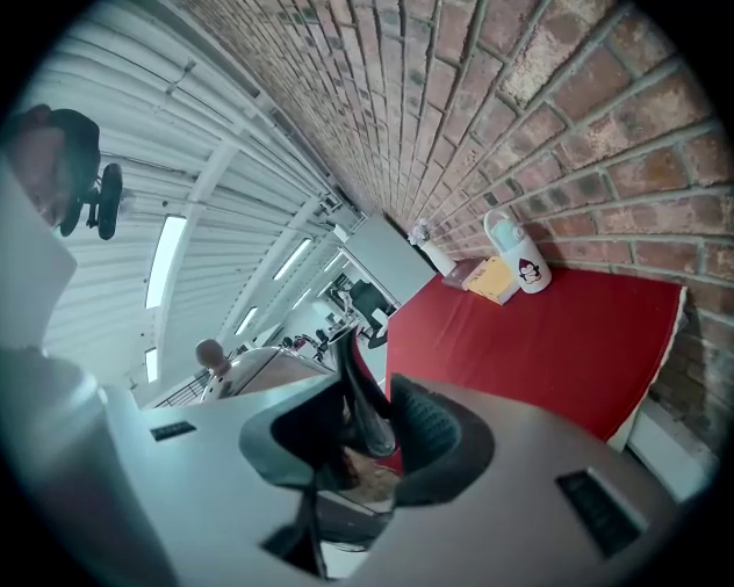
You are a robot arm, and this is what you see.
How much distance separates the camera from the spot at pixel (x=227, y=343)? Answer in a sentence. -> The camera is separated from the spot at pixel (x=227, y=343) by 3.59 m.
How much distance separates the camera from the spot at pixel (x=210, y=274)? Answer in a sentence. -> The camera is separated from the spot at pixel (x=210, y=274) by 2.22 m.
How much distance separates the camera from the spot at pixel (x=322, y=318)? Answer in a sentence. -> The camera is separated from the spot at pixel (x=322, y=318) by 3.97 m.
